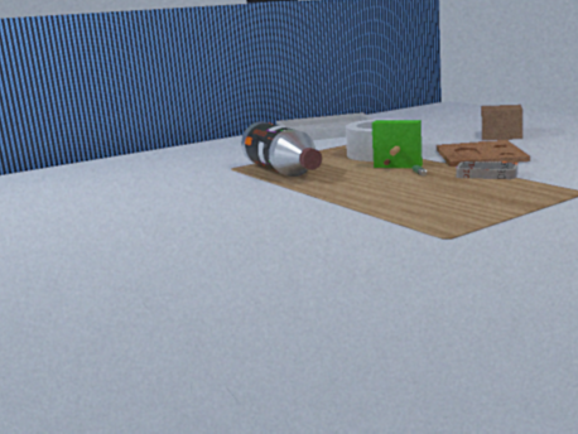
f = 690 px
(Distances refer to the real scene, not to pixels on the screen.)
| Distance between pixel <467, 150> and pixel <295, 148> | 0.287 meters |
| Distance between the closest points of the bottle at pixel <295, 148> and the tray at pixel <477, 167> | 0.186 meters |
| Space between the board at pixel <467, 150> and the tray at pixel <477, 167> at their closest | 0.028 meters |
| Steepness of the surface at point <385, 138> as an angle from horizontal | 90° |
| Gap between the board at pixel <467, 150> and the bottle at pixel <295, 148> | 0.189 meters |
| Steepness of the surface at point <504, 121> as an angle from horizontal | 90° |
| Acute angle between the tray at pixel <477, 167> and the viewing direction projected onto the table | 64° |
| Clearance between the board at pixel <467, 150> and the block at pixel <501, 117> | 0.054 meters |
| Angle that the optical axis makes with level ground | 17° |
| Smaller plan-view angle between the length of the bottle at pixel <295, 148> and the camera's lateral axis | 63° |
